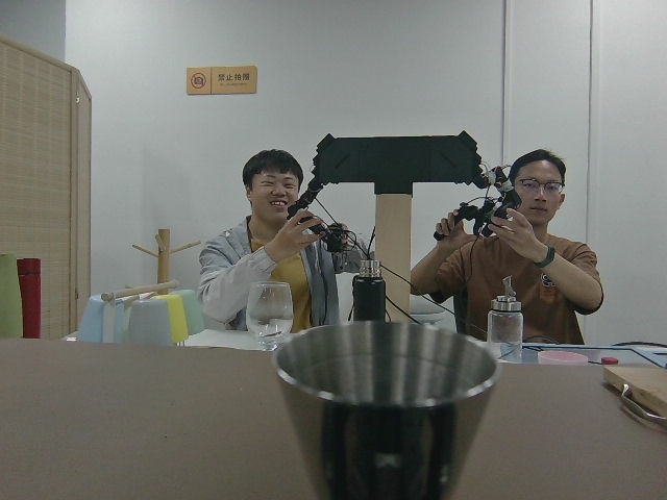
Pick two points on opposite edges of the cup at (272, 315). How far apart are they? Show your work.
True size ≈ 7.3 cm
Endpoints: (246, 315), (292, 315)
Apparent size = 292 - 246 = 46 px
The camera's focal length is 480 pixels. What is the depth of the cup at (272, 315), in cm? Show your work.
Depth = focal length × true size / apparent size = 480 × 7.3 / 46 = 76.2 cm
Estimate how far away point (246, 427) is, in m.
0.415
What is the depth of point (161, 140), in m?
2.725
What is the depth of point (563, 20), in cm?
250.6
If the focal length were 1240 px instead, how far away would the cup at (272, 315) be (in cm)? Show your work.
Depth = focal length × true size / apparent size = 1240 × 7.3 / 46 = 196.8 cm
